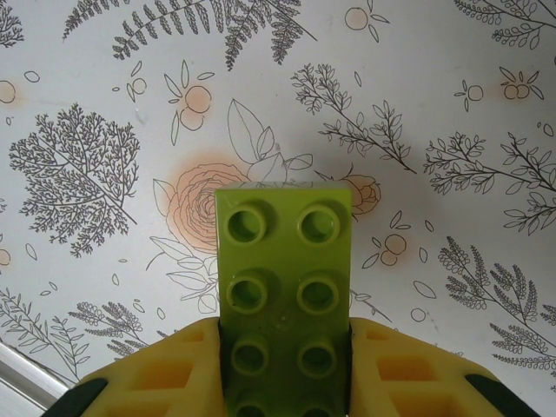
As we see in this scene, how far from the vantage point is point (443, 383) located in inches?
2.38

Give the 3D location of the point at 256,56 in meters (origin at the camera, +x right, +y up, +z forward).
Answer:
(-0.009, 0.058, 0.129)

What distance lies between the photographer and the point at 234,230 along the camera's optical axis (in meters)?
0.079

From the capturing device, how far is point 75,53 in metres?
0.134

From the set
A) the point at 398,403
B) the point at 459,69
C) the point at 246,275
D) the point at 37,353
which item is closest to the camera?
the point at 398,403

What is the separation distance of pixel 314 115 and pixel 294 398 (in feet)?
0.316

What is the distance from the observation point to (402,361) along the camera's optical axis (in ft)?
0.234

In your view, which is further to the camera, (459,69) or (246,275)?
(459,69)

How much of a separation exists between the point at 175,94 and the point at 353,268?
100mm

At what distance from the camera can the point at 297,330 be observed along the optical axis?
81 millimetres

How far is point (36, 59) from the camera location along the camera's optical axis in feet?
0.445

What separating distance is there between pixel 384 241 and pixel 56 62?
15.1 centimetres

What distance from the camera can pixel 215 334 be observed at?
0.268 feet

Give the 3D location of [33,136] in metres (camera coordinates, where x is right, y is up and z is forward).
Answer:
(-0.104, 0.030, 0.141)

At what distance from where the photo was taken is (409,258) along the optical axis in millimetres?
138

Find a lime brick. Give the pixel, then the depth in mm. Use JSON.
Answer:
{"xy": [283, 261], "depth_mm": 80}

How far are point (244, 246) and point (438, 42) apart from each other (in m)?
0.107

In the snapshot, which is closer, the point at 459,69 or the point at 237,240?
the point at 237,240
